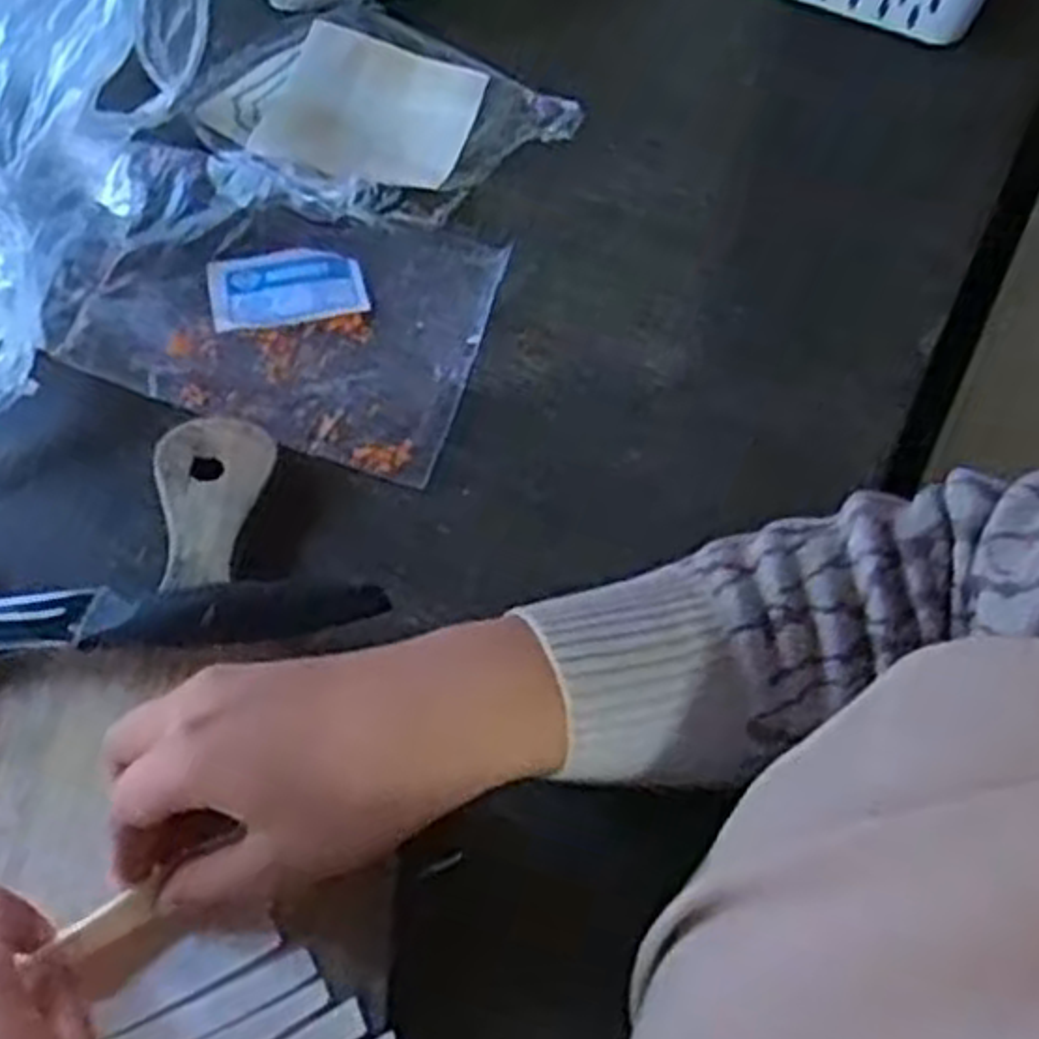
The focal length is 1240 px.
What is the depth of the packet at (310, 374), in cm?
55.7
